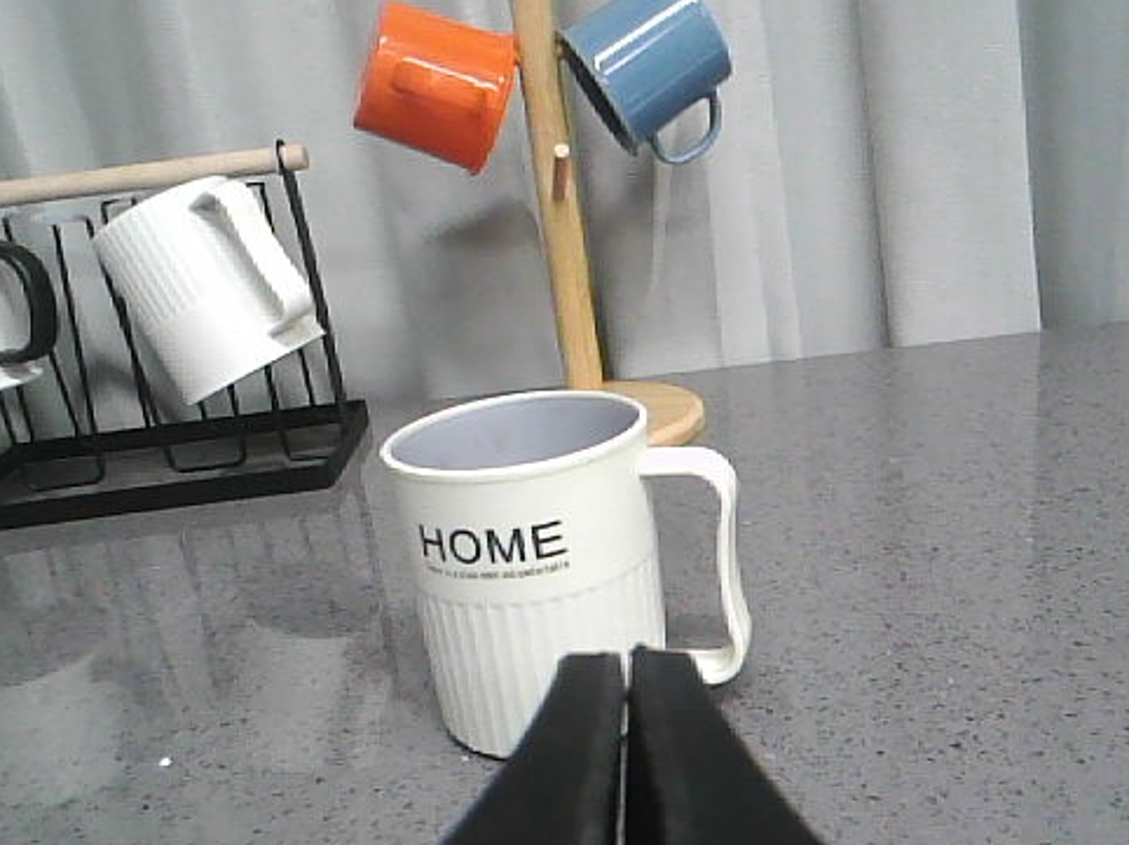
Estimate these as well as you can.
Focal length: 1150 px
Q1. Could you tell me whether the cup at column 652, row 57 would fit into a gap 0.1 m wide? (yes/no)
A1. yes

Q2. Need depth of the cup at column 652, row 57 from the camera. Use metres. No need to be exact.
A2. Approximately 0.60 m.

